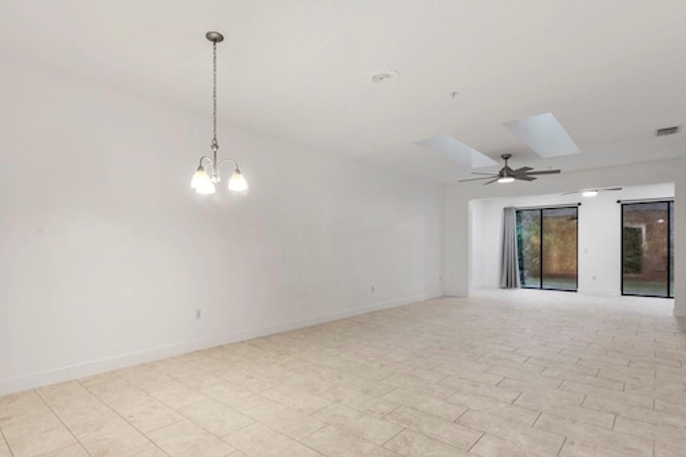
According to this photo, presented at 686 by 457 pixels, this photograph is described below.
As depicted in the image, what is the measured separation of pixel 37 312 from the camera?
3.19 meters

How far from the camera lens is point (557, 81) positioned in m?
3.92

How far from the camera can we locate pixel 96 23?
2.74 m

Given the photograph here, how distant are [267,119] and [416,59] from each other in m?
2.09

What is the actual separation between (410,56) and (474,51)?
519 mm

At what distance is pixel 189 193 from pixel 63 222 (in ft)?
4.44

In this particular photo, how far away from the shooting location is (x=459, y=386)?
342cm

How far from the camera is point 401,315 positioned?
23.0 feet

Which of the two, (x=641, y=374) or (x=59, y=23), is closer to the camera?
(x=59, y=23)

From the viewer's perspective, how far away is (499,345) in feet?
16.1

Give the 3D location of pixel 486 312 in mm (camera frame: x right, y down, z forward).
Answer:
(2735, 1642, 7411)

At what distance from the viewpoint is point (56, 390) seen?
3.09 meters

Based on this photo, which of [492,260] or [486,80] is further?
[492,260]

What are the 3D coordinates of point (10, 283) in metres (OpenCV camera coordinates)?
(-2.91, 0.49, 3.05)

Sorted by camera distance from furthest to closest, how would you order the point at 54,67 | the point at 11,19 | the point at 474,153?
the point at 474,153
the point at 54,67
the point at 11,19

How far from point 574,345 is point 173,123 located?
5.66 meters

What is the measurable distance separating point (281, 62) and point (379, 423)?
3.06 m

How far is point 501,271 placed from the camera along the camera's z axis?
11.9 metres

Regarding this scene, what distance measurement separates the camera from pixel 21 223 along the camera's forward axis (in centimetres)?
315

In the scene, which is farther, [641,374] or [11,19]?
[641,374]

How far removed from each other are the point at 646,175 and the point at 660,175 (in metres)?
0.19

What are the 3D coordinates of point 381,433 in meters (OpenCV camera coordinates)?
(0.25, 1.40, 2.52)

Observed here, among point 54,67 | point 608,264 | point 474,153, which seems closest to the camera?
point 54,67
